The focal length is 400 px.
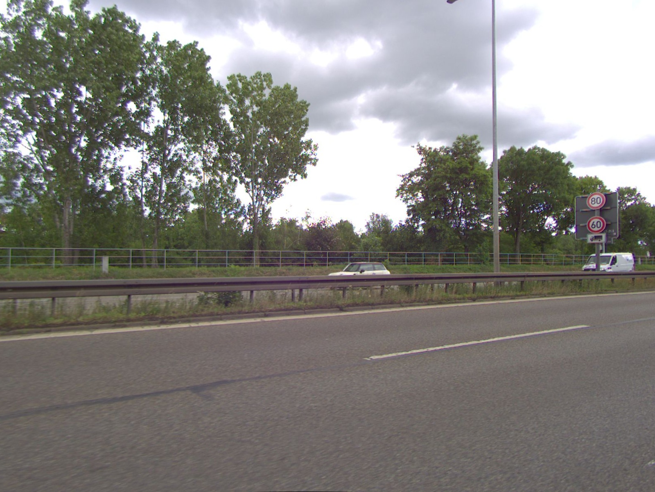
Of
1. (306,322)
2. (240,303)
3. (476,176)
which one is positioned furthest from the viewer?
(476,176)

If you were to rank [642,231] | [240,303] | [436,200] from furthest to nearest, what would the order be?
[642,231], [436,200], [240,303]

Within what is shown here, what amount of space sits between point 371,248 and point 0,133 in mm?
29877

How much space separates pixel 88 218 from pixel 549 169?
44.9 m

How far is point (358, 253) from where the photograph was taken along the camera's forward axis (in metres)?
39.5

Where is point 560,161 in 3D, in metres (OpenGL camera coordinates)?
(25.62, 8.96, -45.90)

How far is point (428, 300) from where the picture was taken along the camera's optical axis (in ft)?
38.5

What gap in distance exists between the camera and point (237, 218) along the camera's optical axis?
120 ft

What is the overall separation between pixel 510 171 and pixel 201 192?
35.4 meters

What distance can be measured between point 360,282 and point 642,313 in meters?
6.84

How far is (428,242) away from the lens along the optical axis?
43.7m

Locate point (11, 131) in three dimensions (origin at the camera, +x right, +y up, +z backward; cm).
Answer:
(-2148, 744, -2637)

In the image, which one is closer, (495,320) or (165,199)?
(495,320)

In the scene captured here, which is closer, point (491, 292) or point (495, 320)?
point (495, 320)

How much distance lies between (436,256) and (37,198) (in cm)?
3646

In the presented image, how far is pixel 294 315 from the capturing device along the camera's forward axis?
8.64 m

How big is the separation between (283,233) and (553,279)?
83.1ft

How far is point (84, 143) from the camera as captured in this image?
2621cm

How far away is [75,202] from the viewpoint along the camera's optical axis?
3032cm

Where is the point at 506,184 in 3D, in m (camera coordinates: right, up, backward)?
(22.18, 7.29, -51.29)

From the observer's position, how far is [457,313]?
31.0 feet

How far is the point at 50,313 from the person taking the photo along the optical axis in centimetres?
719

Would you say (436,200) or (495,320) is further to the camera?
(436,200)
